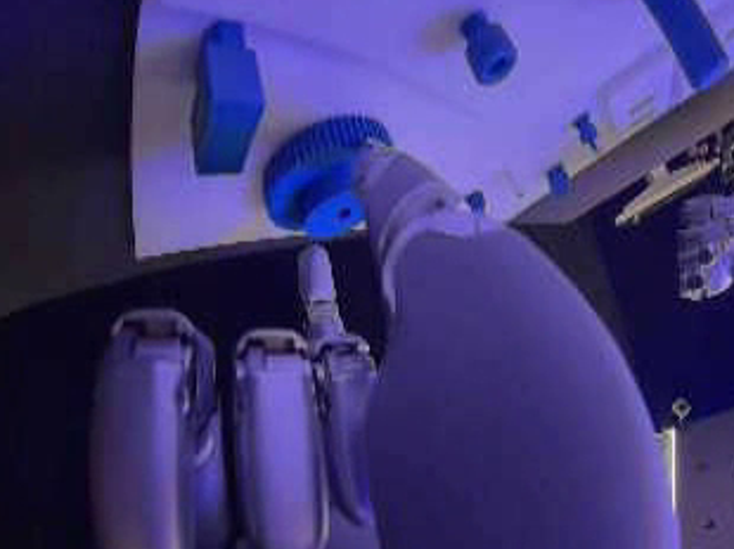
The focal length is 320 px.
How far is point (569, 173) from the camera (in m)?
0.309
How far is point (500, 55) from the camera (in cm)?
7.2
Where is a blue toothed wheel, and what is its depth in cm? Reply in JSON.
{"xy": [325, 171], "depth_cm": 11.5}
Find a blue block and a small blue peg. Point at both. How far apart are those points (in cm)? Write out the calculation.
Blue block: at (226, 95), depth ≈ 5.4 cm
Small blue peg: at (486, 46), depth ≈ 7.1 cm
Difference across the image ≈ 6.2 cm
Depth difference = 7.1 - 5.4 = 1.7 cm
Straight-line distance = sqrt(difference across the image^2 + depth difference^2) = sqrt(6.2^2 + 1.7^2) = 6.4 cm
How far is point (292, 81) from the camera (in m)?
0.082
